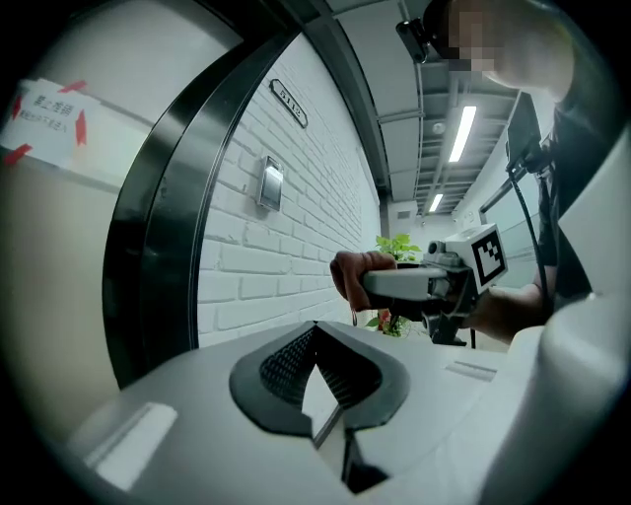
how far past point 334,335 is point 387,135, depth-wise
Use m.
1.759
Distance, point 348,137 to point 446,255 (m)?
1.789
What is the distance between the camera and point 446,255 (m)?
0.149
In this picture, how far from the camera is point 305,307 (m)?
0.562
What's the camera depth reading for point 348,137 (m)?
1.396
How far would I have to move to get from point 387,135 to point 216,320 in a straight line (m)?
2.844
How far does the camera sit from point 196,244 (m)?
0.221
